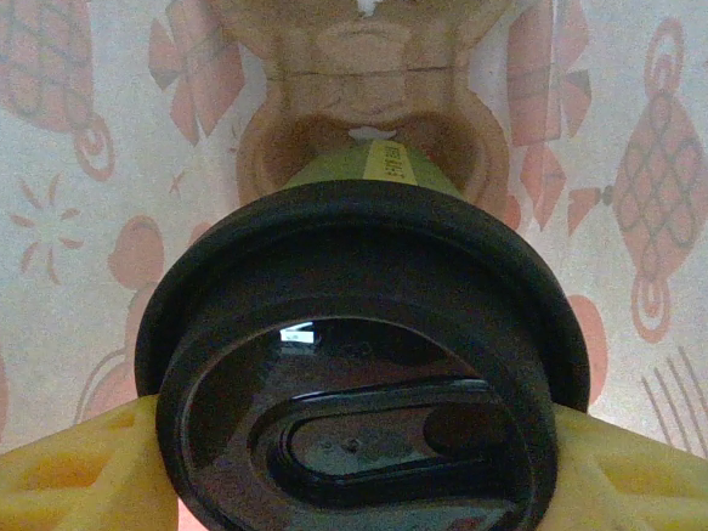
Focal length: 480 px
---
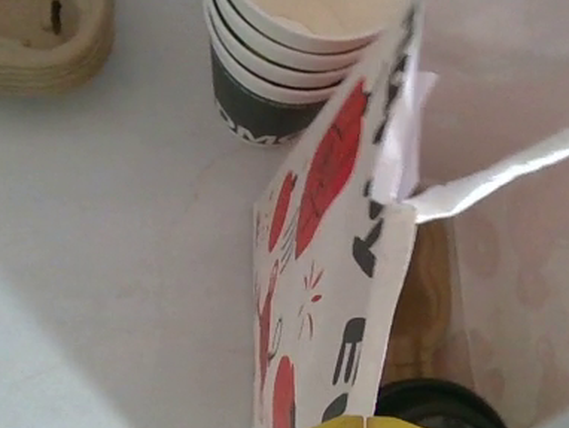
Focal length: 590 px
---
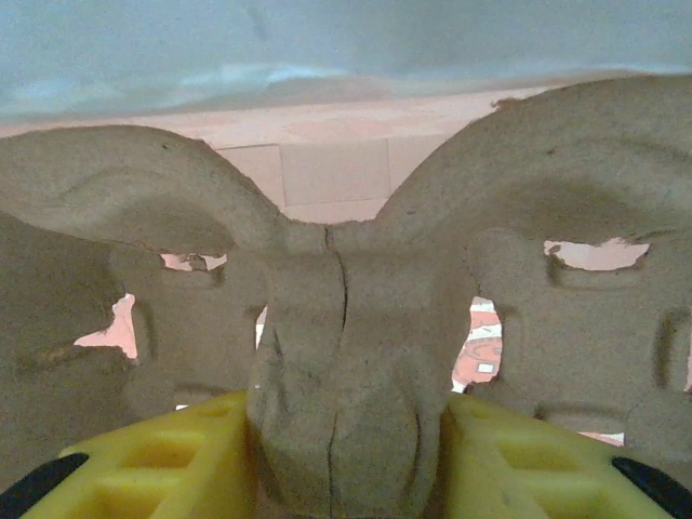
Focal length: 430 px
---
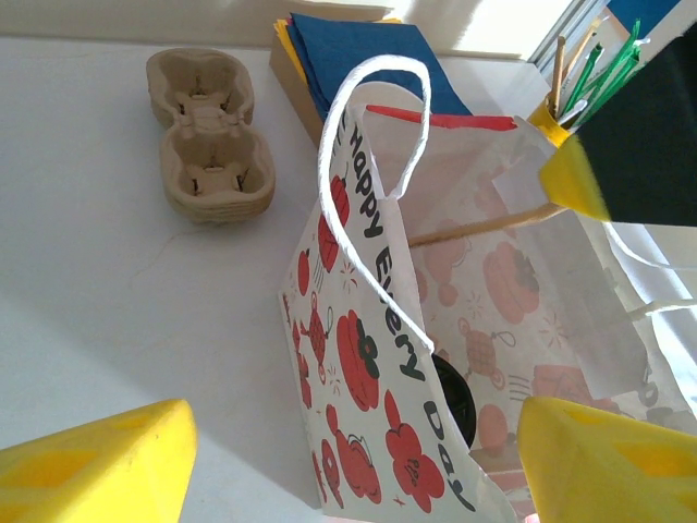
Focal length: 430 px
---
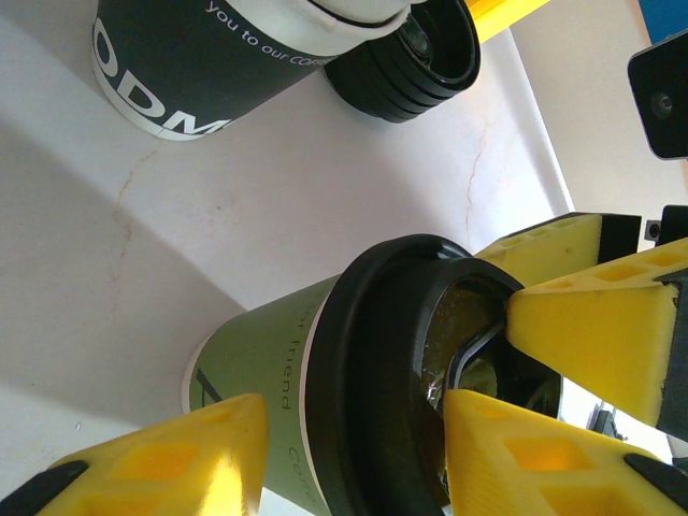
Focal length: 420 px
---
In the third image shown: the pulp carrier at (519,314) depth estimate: 9.3 cm
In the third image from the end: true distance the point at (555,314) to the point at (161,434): 8.2 cm
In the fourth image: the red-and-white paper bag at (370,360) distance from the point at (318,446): 15.7 cm
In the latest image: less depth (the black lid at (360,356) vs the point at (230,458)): the point at (230,458)
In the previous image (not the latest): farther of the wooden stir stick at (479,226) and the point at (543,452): the wooden stir stick at (479,226)
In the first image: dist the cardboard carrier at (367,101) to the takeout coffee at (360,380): 12.3 cm
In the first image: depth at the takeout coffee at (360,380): 7.6 cm
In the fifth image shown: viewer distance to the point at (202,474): 6.0 cm
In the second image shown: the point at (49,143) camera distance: 36.0 cm
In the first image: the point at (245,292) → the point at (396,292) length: 2.3 cm
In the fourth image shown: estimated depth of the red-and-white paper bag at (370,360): 22.2 cm
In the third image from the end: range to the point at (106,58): 6.1 cm
